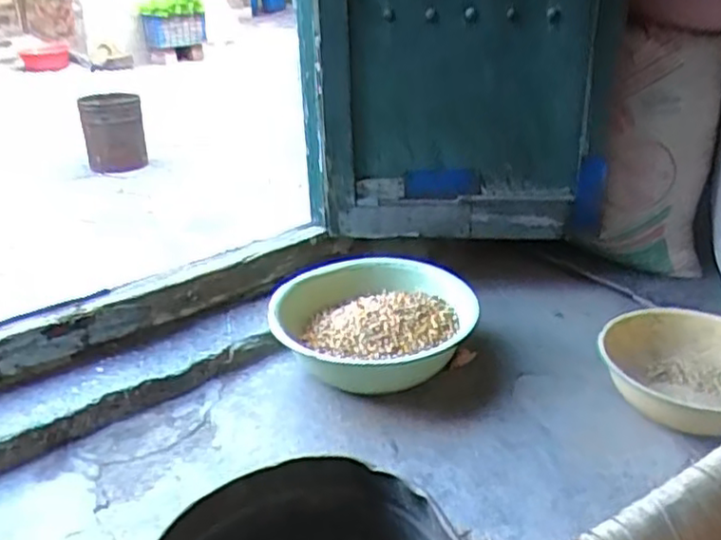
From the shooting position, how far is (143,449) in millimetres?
1036

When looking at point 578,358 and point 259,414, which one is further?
point 578,358

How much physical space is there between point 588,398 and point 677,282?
1.153 feet

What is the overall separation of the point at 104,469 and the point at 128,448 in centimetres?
4.5

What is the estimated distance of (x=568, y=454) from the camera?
1058mm

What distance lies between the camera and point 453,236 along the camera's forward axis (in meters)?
1.343

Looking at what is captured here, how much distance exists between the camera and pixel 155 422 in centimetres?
107.8

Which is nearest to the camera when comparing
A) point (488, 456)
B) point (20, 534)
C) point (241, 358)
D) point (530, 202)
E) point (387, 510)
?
point (387, 510)

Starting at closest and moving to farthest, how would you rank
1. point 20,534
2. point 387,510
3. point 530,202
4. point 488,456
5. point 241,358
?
1. point 387,510
2. point 20,534
3. point 488,456
4. point 241,358
5. point 530,202

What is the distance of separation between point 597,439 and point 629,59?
64.9 cm

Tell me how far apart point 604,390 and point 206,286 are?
74.3 cm

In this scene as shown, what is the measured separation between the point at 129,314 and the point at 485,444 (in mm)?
627

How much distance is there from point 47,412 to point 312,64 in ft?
2.342

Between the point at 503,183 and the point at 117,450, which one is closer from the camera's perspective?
the point at 117,450

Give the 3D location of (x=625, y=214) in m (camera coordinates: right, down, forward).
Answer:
(0.511, -0.108, 1.329)

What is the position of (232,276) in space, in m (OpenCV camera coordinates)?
(-0.239, 0.012, 1.299)

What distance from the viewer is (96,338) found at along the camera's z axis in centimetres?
115.3

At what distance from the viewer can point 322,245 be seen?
1.403m

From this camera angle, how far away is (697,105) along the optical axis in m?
1.264

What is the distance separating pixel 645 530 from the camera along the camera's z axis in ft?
1.151

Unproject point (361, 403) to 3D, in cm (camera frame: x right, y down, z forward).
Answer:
(0.2, 21.6, 112.0)

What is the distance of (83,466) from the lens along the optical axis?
1005mm

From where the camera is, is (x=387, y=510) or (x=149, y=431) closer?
(x=387, y=510)
